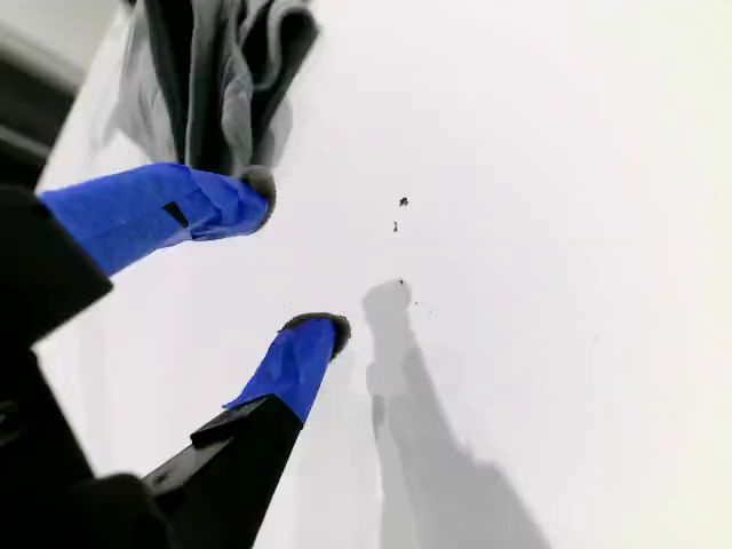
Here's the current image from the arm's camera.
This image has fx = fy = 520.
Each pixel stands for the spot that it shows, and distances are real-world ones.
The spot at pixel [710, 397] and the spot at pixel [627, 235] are 39 mm apart.
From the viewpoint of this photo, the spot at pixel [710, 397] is 99 mm away.
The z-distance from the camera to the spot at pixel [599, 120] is 132 mm.
